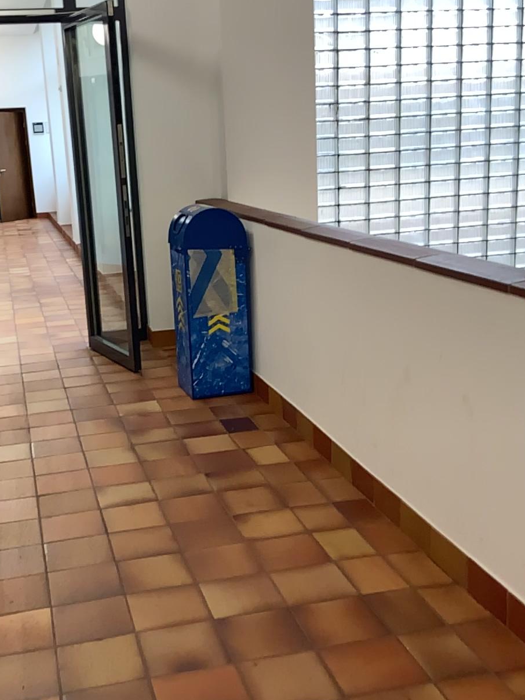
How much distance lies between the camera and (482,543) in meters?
2.96

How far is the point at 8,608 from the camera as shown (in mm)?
2970

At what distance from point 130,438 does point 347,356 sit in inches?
48.7

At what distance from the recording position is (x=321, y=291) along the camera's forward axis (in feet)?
13.8

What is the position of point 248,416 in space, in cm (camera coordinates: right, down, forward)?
(-8, 35, 486)

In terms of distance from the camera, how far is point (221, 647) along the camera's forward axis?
8.93 ft

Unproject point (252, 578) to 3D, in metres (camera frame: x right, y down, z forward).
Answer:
(-0.03, 0.78, 3.14)

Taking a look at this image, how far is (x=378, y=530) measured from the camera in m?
3.50

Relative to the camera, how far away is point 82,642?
2762 mm

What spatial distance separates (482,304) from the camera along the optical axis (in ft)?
9.32

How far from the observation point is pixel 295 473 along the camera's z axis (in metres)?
4.08

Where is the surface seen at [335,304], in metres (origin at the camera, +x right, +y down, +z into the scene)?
(0.32, -0.20, 4.08)

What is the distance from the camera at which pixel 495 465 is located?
112 inches

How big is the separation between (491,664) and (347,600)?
0.53 m
